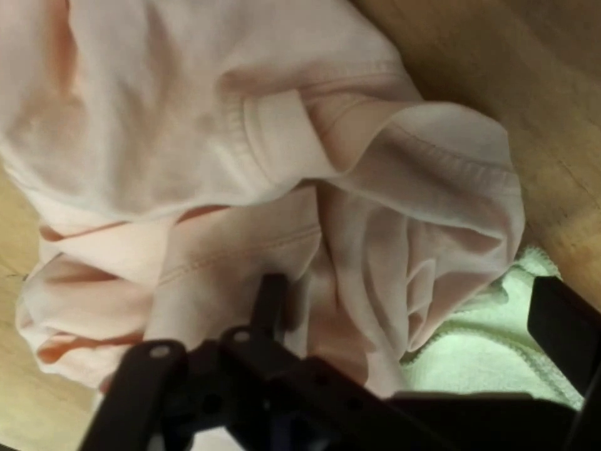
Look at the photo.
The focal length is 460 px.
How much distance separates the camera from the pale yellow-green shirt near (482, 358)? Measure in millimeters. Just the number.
195

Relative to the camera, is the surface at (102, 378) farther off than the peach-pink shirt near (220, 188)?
yes

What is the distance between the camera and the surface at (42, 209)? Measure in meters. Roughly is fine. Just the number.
0.16

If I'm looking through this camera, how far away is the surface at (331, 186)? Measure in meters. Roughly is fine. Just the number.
0.15

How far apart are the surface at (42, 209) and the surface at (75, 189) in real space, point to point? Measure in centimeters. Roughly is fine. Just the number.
4

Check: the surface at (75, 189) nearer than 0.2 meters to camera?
yes

